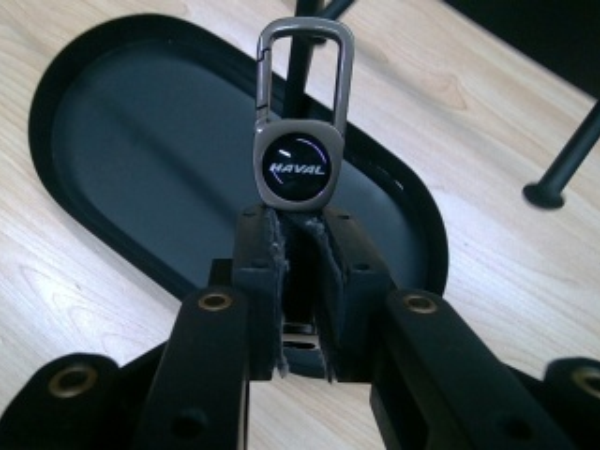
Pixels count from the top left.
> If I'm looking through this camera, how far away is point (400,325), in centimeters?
7.1 centimetres
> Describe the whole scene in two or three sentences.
A black gripper with two jaws reaches in from the bottom of the view, with a metal HAVAL keychain with a carabiner-style clip at its tips. Behind it is a dark oval tray with a raised rim on a light wood-grain surface. Black rod-like legs or supports are visible near the top and right.
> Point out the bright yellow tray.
The tray is dark, nearly black, not yellow.
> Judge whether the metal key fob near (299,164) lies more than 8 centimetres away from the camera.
yes
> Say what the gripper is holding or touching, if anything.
It appears to be holding a metal HAVAL keychain between its jaw tips.
